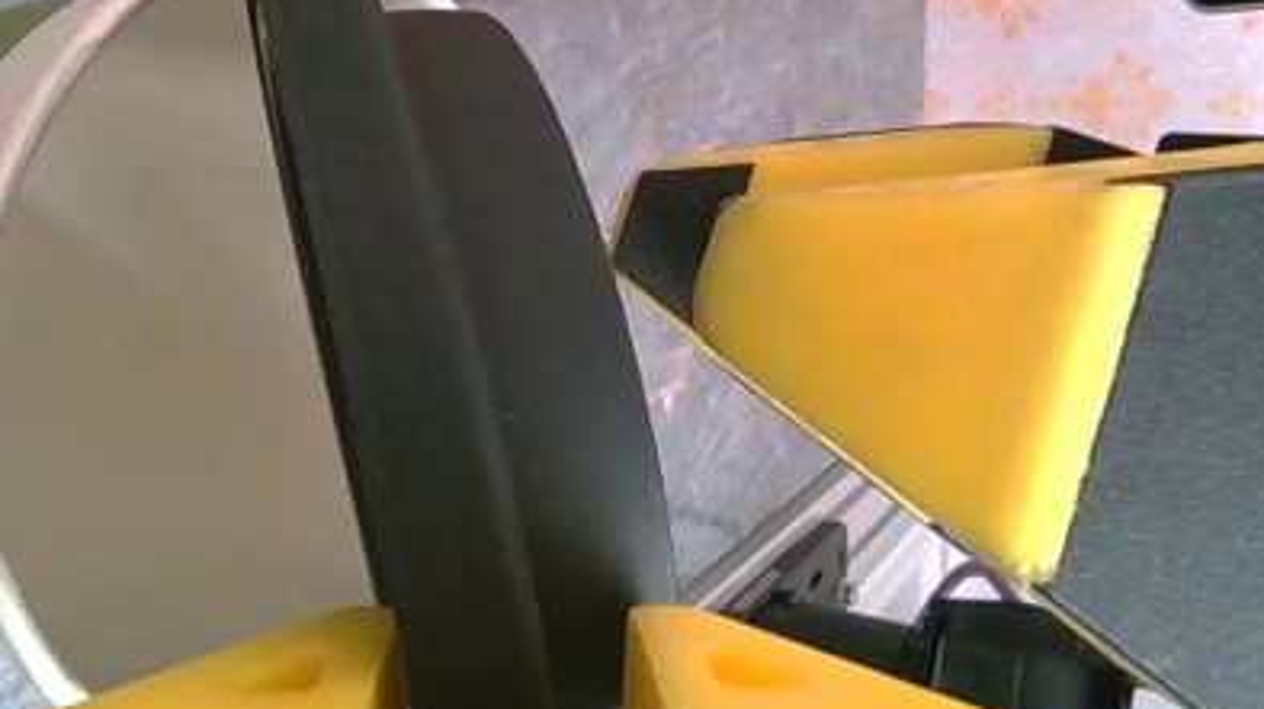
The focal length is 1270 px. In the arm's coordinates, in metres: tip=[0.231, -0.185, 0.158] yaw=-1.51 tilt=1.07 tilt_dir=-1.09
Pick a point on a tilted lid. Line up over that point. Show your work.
Tilted lid: pixel (453, 354)
Spot straight below the gripper: (513, 662)
Gap right in the picture ≈ -0.014 m
Gap up in the picture ≈ 0.027 m
Picture right, in the arm's axes = (cos(yaw), sin(yaw)) = (cos(-1.51), sin(-1.51)) = (0.061, -0.998)
Picture up, in the arm's axes = (-sin(yaw), cos(yaw)) = (0.998, 0.061)
Move = gap right * picture right + gap up * picture up = -0.014 * (0.061, -0.998) + 0.027 * (0.998, 0.061) = (0.026, 0.016) m
Target = tip + move = (0.231, -0.185) + (0.026, 0.016) = (0.257, -0.169) m
Distance to move = sqrt(0.026^2 + 0.016^2) = 0.031 m
Already lined up (within 0.02 m)? 0.031 >= 0.02, so no
